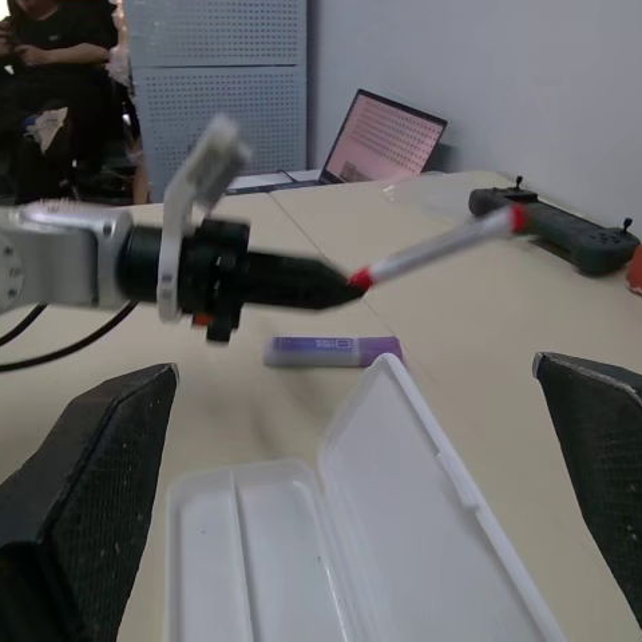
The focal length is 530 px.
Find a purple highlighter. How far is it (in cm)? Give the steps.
Position in the image: (333, 352)
Endpoints: (266, 351), (401, 351)
Span in pixels = 401 - 266 = 135 px
Real span: about 10.9 cm
Distance from the camera = focal length * real span / span in pixels = 530 * 10.9 / 135 = 42.8 cm
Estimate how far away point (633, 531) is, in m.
0.072
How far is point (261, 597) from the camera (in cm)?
25.6
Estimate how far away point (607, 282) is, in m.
0.577
